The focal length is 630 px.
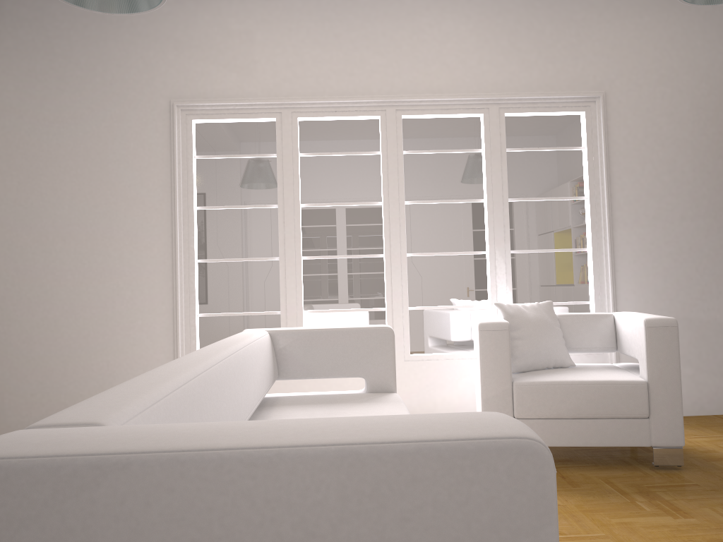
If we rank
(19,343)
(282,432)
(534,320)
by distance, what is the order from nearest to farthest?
1. (282,432)
2. (534,320)
3. (19,343)

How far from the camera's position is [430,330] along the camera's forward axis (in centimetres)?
479

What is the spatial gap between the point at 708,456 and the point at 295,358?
2503 mm

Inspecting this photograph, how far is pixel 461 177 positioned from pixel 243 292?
6.23ft

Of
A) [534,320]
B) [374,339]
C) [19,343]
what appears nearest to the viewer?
[374,339]

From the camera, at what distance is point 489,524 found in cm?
82

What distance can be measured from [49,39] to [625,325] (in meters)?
4.59

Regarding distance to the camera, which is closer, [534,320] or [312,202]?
[534,320]

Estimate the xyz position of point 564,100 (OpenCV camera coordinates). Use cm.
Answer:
(157, -122, 485)

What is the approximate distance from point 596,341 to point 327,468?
3.64m

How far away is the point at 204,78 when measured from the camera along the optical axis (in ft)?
15.7

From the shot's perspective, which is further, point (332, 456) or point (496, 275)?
point (496, 275)

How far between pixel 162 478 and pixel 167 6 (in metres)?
4.72

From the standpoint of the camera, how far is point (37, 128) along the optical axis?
4.71 metres

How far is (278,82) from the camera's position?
4.80 m

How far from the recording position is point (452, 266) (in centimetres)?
482

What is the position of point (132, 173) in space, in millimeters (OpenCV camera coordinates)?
(-1729, -639, 4723)

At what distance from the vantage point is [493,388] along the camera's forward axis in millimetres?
3573

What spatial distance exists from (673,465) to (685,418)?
4.82ft

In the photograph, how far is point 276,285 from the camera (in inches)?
188

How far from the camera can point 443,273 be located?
4.82m

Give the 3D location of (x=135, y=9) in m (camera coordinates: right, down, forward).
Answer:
(-0.96, -1.06, 2.66)

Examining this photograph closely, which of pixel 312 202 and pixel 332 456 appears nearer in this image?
pixel 332 456
